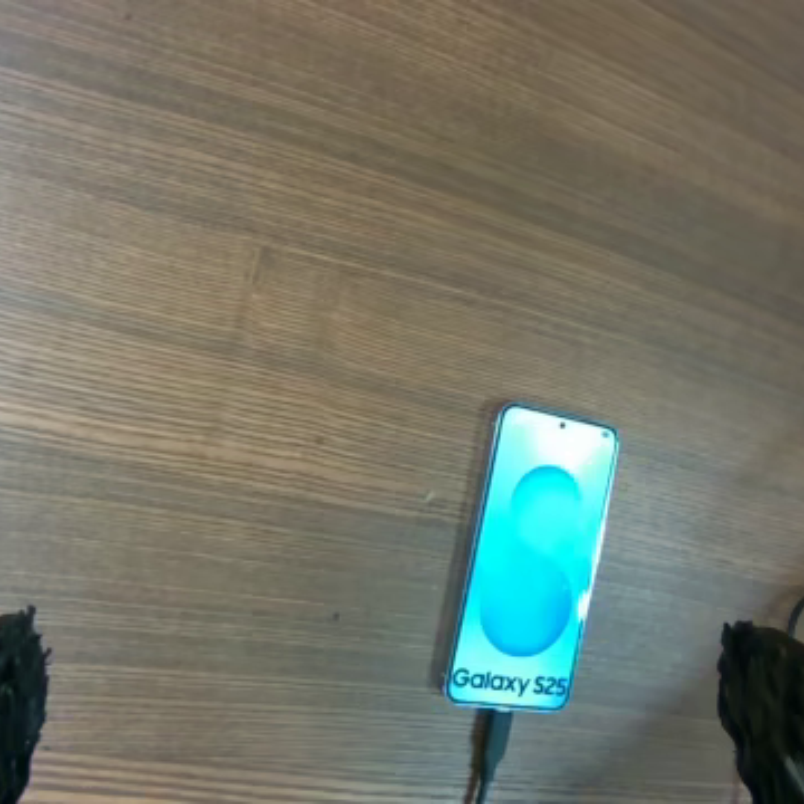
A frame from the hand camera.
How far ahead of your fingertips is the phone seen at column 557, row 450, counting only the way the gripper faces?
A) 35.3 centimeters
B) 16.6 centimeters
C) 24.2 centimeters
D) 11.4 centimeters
C) 24.2 centimeters
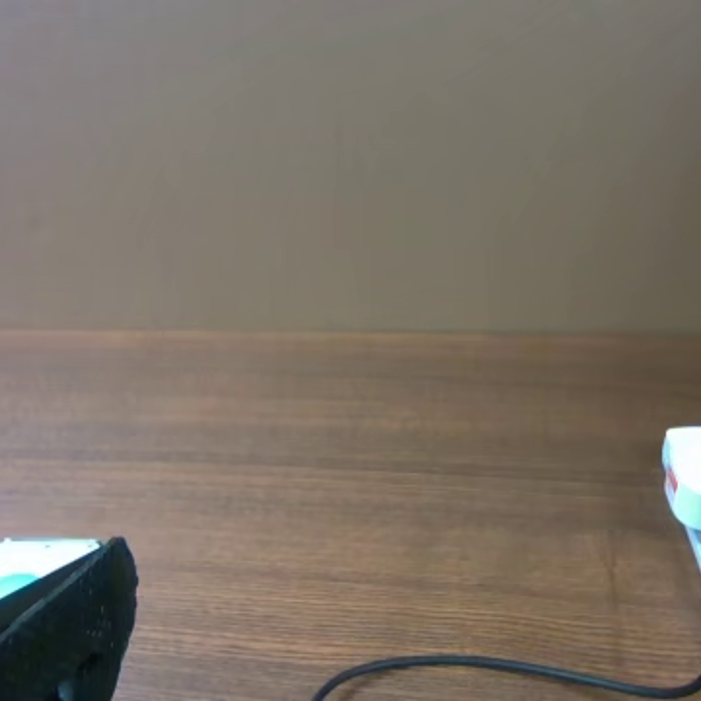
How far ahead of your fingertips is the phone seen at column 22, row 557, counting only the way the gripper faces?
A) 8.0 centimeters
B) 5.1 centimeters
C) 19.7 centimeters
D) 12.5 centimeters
C) 19.7 centimeters
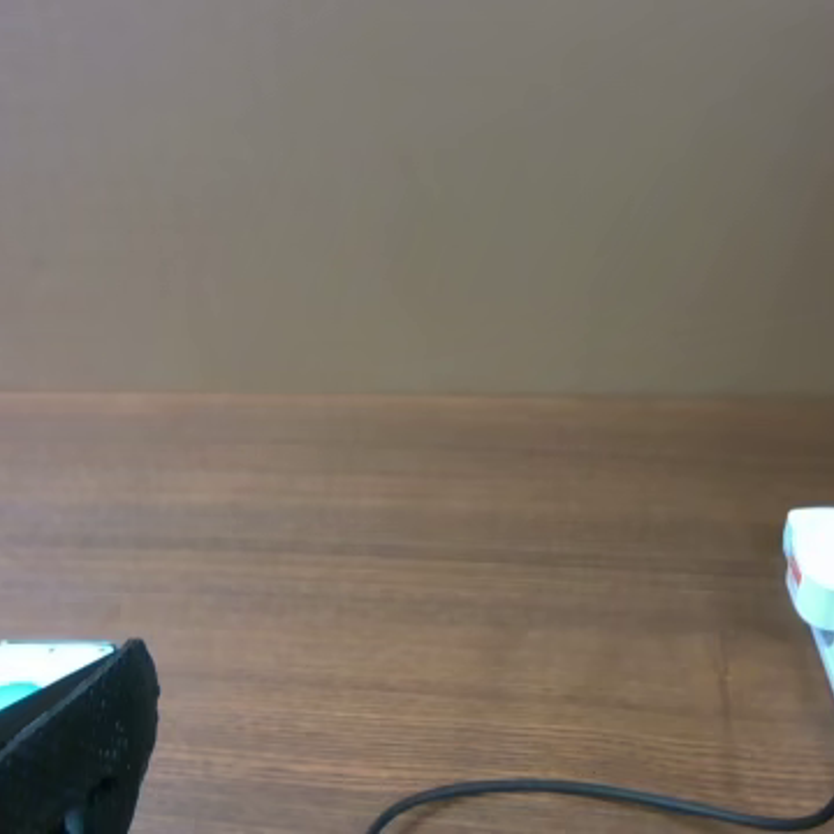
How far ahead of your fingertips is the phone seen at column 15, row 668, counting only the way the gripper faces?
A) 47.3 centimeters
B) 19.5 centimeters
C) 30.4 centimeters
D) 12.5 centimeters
B) 19.5 centimeters
